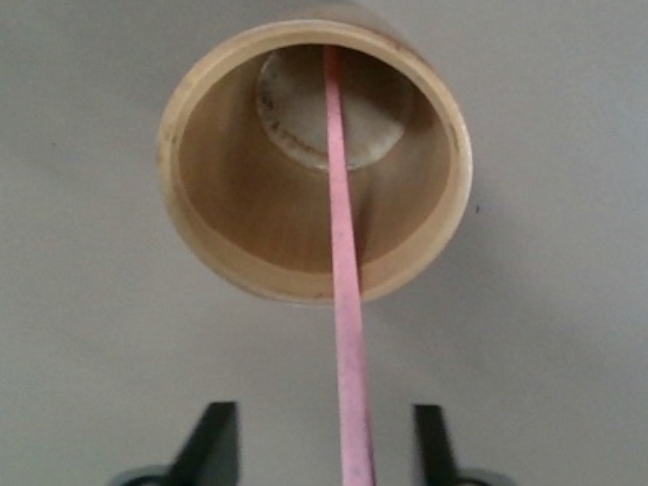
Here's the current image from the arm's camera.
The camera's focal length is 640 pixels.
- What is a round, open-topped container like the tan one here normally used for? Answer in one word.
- Holding
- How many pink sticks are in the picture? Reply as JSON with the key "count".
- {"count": 1}
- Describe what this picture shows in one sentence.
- A long, thin pink stick reaches into a round tan container on a plain grey surface, with two dark gripper fingers at the bottom edge.
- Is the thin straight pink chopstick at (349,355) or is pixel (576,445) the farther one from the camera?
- The more distant is pixel (576,445).
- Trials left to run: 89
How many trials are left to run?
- There are 89 trials left to run.
